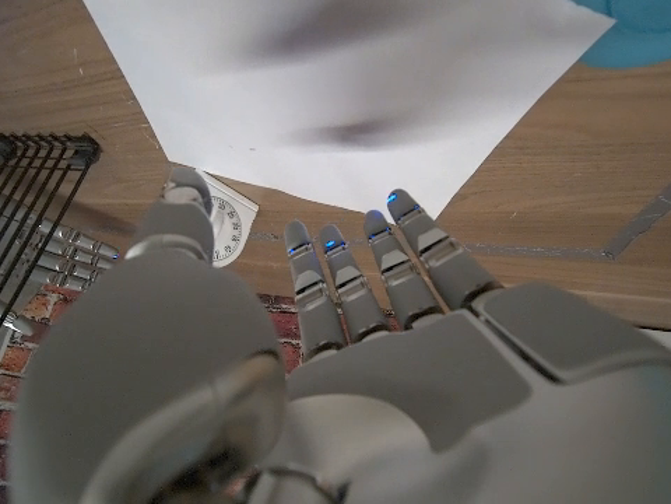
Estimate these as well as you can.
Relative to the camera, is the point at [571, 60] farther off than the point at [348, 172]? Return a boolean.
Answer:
False
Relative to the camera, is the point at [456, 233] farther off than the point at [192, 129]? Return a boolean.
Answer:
True
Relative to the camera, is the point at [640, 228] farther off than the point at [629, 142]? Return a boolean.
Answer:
True
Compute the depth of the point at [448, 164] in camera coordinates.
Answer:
About 25.1cm.
